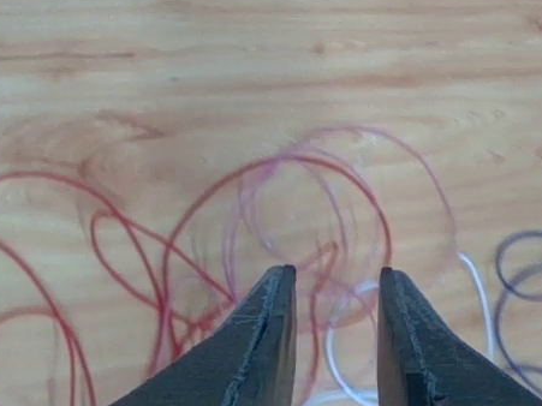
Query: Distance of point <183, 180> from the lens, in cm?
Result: 41.0 cm
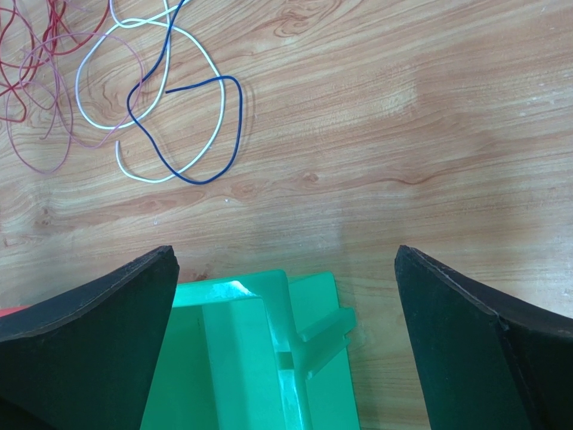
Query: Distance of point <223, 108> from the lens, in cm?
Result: 26.4 cm
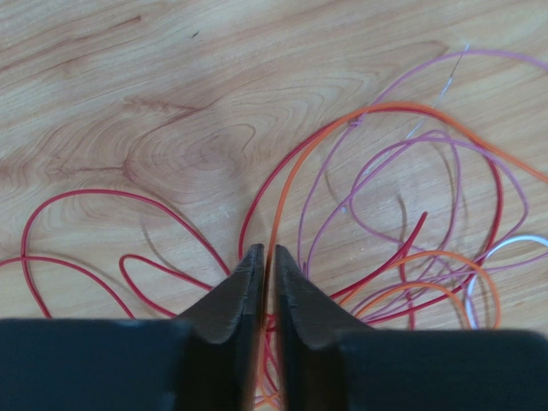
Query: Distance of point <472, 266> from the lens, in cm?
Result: 17.4 cm
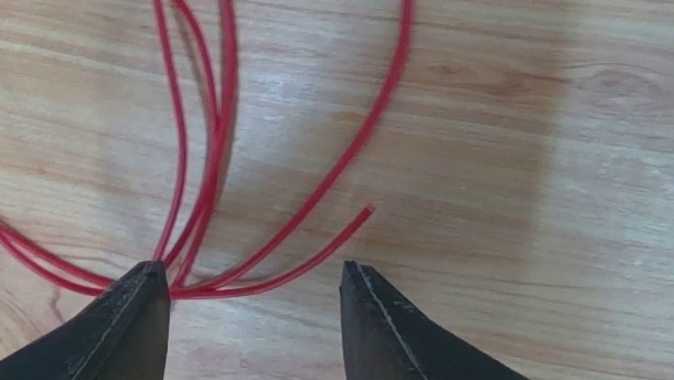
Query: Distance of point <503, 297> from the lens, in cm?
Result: 14.9 cm
